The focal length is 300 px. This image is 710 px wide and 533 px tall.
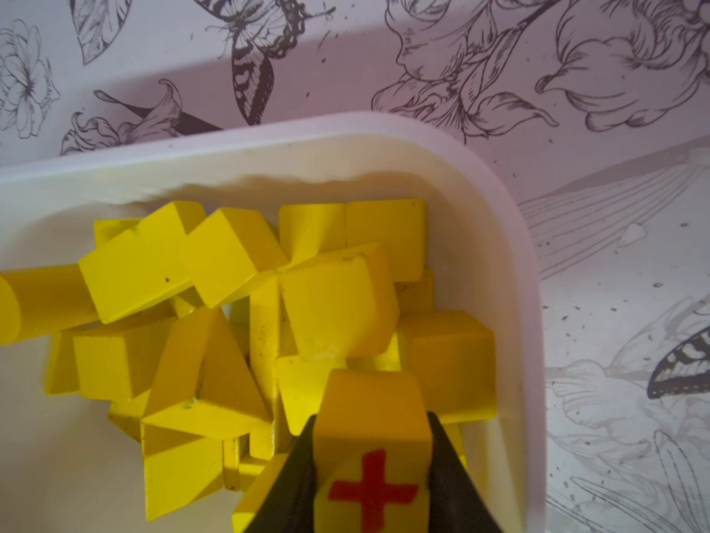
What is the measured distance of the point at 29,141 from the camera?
0.202 metres

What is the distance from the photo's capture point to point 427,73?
13.6 cm

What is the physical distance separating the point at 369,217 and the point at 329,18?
10.0 centimetres

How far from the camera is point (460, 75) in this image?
5.21 inches

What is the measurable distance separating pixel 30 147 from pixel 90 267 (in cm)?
13.6

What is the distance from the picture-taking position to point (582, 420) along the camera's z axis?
135 millimetres

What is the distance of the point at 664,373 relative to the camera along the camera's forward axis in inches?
4.90

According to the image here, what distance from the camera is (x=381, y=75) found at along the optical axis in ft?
0.464

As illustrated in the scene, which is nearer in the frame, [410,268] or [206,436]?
[410,268]

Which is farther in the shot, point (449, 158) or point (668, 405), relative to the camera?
point (668, 405)

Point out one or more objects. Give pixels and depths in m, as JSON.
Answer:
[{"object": "yellow cross-marked cube", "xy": [373, 489], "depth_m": 0.078}]

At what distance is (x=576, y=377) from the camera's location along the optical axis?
0.134 meters

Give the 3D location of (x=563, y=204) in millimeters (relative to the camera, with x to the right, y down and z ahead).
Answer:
(92, -26, 127)

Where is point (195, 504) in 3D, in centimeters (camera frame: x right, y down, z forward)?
(-7.9, 11.1, 15.6)

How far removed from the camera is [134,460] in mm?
181

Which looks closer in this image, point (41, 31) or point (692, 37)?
point (692, 37)

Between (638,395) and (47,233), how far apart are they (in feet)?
0.964

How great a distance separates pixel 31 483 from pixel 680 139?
0.332m
